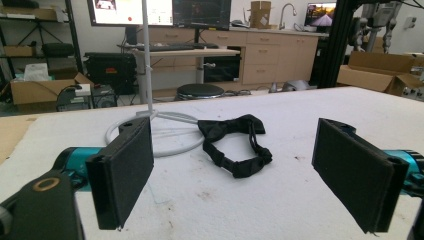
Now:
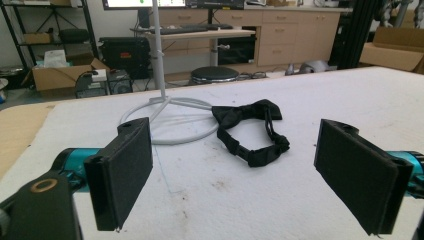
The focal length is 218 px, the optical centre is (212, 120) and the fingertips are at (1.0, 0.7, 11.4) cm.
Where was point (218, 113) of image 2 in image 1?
[204, 127]
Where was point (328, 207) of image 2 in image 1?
[308, 215]
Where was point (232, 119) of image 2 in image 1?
[217, 132]
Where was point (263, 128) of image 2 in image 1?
[247, 141]
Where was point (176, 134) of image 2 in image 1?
[162, 147]
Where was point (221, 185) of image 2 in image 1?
[206, 195]
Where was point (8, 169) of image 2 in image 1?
out of view
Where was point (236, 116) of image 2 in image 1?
[221, 130]
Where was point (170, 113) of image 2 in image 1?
[156, 127]
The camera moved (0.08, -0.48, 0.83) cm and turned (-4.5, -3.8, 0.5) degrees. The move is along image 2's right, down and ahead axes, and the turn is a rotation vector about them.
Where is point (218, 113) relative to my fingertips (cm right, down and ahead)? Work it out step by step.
Same point in image 1: (204, 127)
Lens distortion: small
Without the rotation = (204, 127) rotated by (4.5, 3.8, -0.5) degrees = (218, 110)
Parallax in y = 110 - 113 = -3 px, too small to triangulate
Depth ≈ 28.8 cm
Right of the camera = (x - centre x) * depth / focal length = (218 - 212) * 28.8 / 218 = 0.8 cm
Down from the camera = (y - centre y) * depth / focal length = (113 - 120) * 28.8 / 218 = -0.9 cm
From the fingertips = (right, down, depth) - fingertips = (0.8, -0.9, 28.8) - (1.0, 0.7, 11.4) = (-0.2, -1.6, 17.4) cm
Between the fingers? no
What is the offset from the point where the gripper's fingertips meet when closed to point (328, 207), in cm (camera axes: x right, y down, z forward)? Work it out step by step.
Same point in image 1: (308, 215)
Lens distortion: small
Without the rotation = (308, 215) rotated by (4.5, 3.8, -0.5) degrees = (323, 197)
Parallax in y = 197 - 207 = -10 px
Pixels from centre = 197 - 120 = 77 px
Depth = (focal length * move down - pixels from centre * move ahead) / parallax = (218 * (-0.48) - 77 * 0.83) / (-10) = (-104.64 - 63.91) / (-10) = -168.55 / (-10) = 16.9 cm
Right of the camera ≈ 9.1 cm
Down from the camera ≈ 6.9 cm
From the fingertips = (right, down, depth) - fingertips = (9.1, 6.9, 16.9) - (1.0, 0.7, 11.4) = (8.1, 6.2, 5.5) cm
Between the fingers? no
